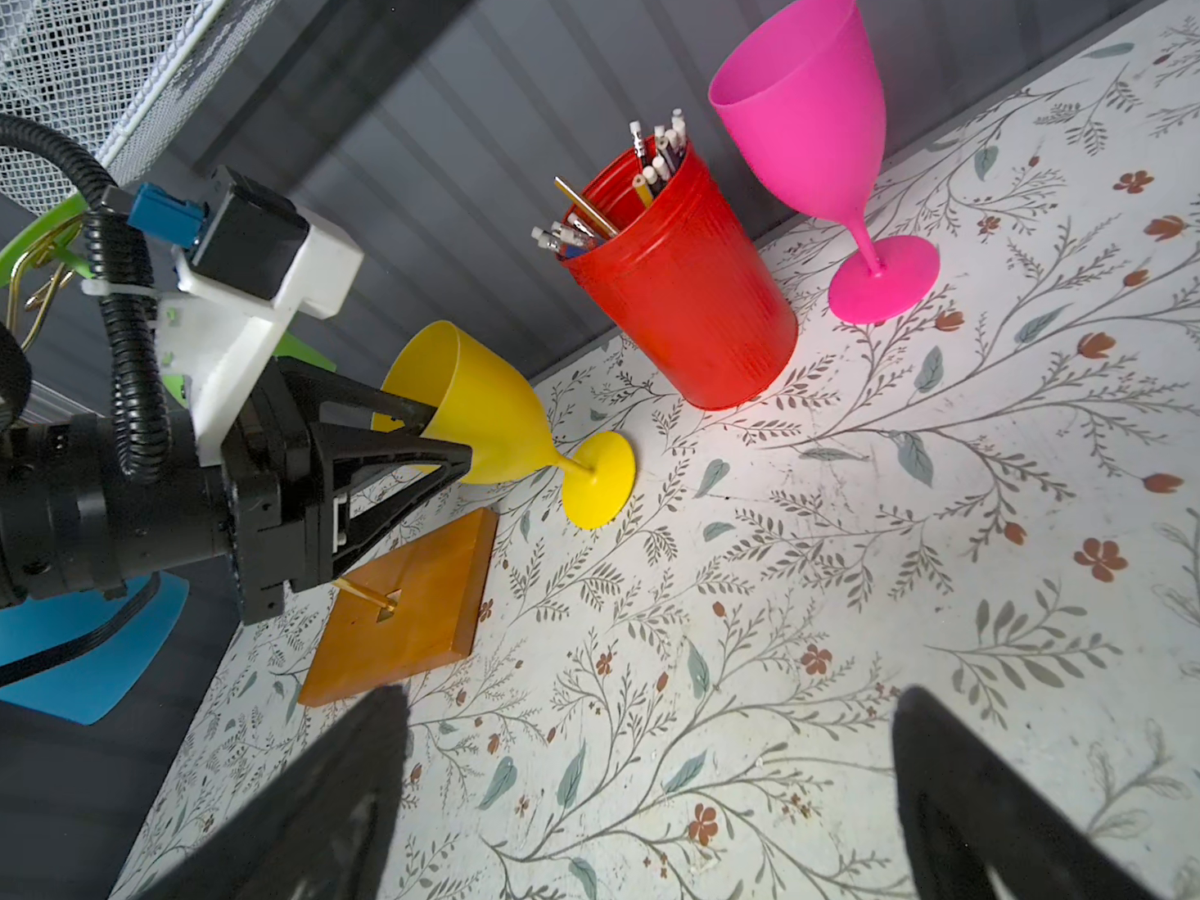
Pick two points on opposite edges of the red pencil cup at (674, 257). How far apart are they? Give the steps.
Physical span ≈ 18.1 cm
Endpoints: (599, 175), (779, 371)
Span in pixels = √((779 − 599)² + (371 − 175)²) = 266 px
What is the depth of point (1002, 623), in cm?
23.6
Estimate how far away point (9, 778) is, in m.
0.558
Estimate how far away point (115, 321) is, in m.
0.177
